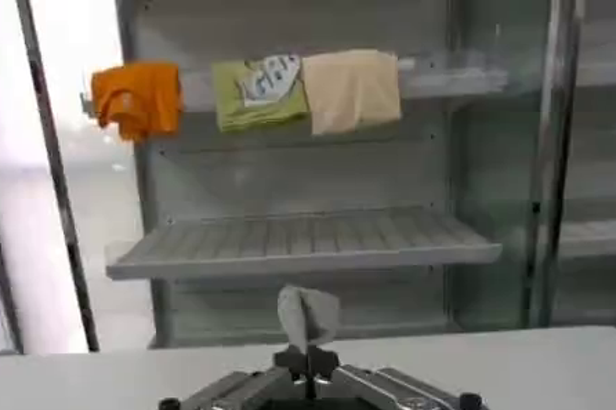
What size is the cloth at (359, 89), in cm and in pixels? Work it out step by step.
True size ≈ 18.6 cm
Endpoints: (307, 96), (398, 84)
Apparent size = √((398 − 307)² + (96 − 84)²) = 92 px
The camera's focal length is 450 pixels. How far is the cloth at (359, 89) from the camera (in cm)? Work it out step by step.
Depth = focal length × true size ÷ apparent size = 450 × 18.6 ÷ 92 = 91.0 cm
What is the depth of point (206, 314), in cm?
144.7
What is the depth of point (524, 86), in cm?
89.4
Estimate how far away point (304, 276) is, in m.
1.40
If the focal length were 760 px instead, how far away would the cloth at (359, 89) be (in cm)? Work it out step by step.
Depth = focal length × true size ÷ apparent size = 760 × 18.6 ÷ 92 = 153.7 cm
